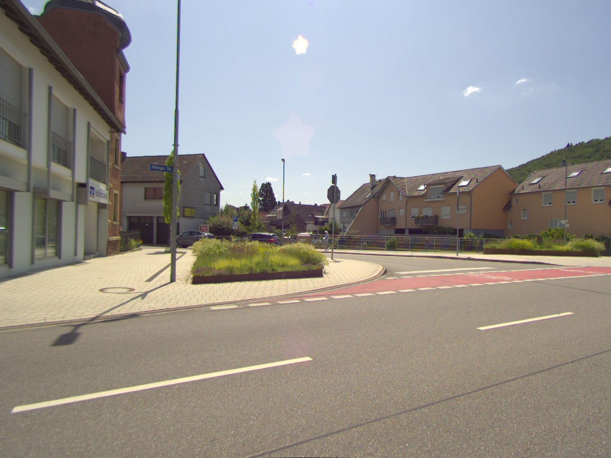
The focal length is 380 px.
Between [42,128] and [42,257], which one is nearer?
[42,128]

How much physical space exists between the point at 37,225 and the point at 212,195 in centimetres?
3211

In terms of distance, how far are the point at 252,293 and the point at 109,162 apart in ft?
46.0

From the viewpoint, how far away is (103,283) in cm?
927

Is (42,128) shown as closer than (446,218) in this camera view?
Yes

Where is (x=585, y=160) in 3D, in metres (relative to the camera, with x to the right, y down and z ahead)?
(31.53, -7.44, 41.89)

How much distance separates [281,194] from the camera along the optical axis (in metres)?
36.4

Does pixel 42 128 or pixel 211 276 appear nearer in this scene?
pixel 211 276

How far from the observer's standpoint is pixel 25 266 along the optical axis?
36.4 ft

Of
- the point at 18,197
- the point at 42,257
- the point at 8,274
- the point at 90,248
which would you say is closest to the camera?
the point at 8,274

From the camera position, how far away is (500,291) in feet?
31.3

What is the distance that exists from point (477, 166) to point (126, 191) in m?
42.6

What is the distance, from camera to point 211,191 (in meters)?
44.9

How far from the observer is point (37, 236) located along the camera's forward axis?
43.0 feet

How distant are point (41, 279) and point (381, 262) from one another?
1292 cm

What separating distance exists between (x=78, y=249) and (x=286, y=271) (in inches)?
387

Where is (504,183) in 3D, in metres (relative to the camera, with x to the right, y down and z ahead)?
(25.28, -5.57, 47.40)

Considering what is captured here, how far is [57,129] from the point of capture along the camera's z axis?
504 inches

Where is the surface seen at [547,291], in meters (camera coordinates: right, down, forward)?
(6.17, 1.54, 9.50)

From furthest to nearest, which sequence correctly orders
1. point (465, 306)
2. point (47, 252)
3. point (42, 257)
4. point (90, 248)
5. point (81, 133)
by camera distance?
point (90, 248) → point (81, 133) → point (47, 252) → point (42, 257) → point (465, 306)

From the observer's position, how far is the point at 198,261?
11.5 meters

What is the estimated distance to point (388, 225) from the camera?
193 ft

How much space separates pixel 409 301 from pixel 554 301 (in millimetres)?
3283
